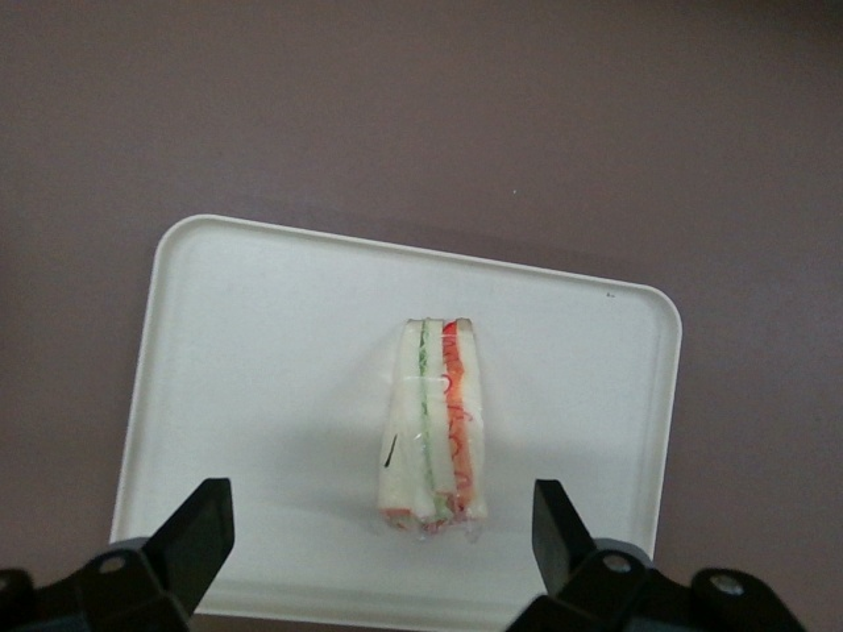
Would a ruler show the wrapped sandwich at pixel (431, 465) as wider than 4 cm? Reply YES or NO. YES
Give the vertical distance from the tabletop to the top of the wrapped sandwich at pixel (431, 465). The top of the wrapped sandwich at pixel (431, 465) is 5.4 cm above the tabletop.
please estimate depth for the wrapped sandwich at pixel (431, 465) Looking through the camera, the wrapped sandwich at pixel (431, 465) is about 31.4 cm away.
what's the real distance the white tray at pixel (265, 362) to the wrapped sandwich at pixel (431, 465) Between the white tray at pixel (265, 362) and the wrapped sandwich at pixel (431, 465), the distance is 13.5 cm.
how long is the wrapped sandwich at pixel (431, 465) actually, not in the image The longest measurement of the wrapped sandwich at pixel (431, 465) is around 14.3 cm.
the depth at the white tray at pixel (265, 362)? In camera coordinates, the white tray at pixel (265, 362) has a depth of 35.2 cm.
